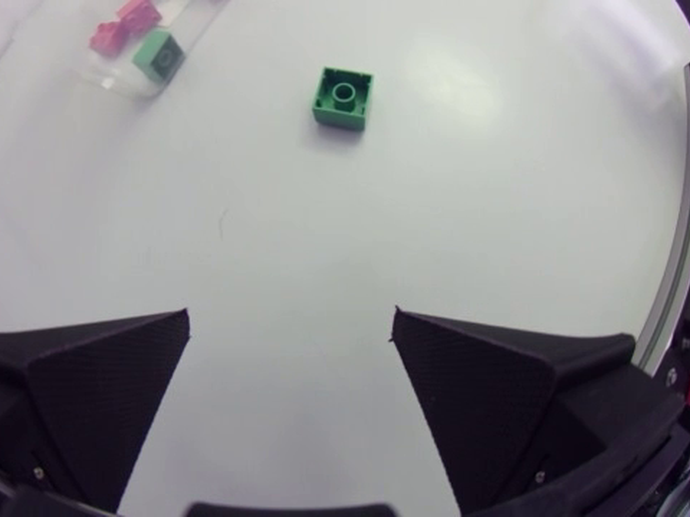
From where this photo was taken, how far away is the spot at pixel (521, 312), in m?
0.187 m.
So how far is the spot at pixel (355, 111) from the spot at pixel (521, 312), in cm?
16.3 cm.
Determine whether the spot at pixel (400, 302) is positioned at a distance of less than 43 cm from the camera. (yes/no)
Yes.
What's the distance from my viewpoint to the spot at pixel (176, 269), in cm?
19.6 cm.
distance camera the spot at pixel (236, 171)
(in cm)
19.6 cm.
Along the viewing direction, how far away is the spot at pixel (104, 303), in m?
0.198 m.
